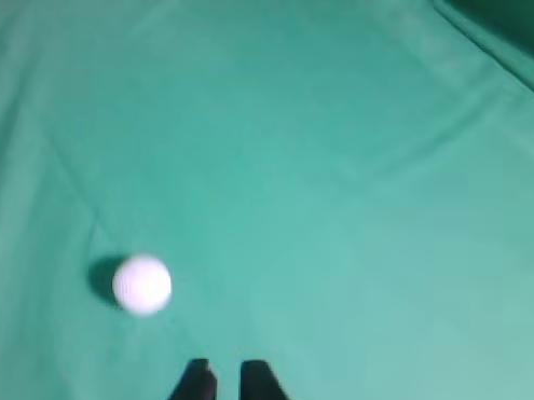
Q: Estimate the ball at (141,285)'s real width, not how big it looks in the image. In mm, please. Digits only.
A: 43
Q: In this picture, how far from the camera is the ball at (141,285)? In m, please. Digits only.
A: 0.386
